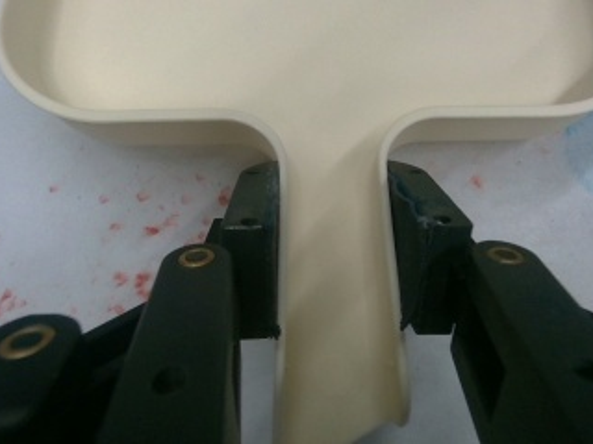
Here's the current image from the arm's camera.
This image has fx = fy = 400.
| the dustpan handle at column 340, row 306 camera depth | 3.9 in |
| direct distance the dustpan handle at column 340, row 306–the spot at column 319, row 330 | 0.3 in |
| the spot at column 225, row 65–the spot at column 343, row 263 distance | 2.6 in |
| the spot at column 575, row 74 distance from lens | 4.3 in |
